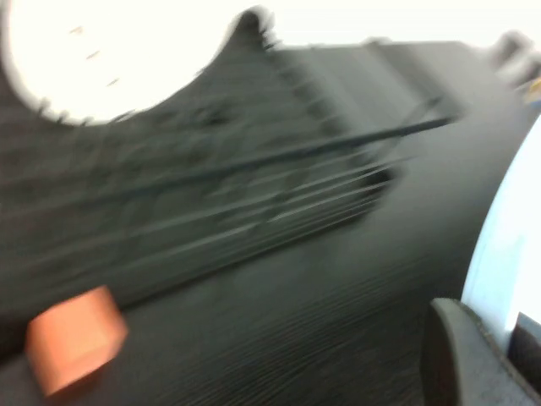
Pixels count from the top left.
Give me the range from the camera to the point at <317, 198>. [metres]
0.540 metres.
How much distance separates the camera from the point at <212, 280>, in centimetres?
42.7 centimetres.
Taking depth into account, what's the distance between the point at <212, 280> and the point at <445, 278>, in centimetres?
26.4 centimetres.
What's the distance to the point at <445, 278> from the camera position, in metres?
0.545 metres.
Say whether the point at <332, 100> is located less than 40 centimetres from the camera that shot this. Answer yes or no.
No.
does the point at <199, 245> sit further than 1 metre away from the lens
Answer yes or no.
No.
